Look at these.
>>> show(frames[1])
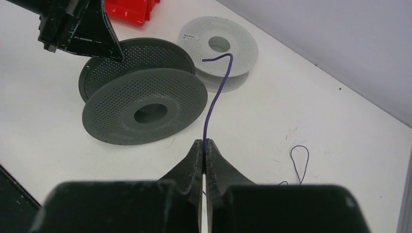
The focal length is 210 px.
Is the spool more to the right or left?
Left.
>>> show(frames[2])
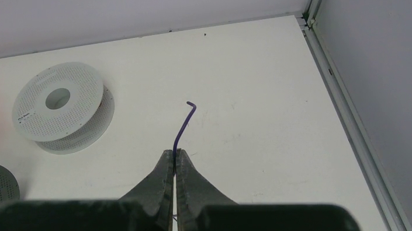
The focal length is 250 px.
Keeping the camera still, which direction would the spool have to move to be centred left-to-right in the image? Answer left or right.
Right.
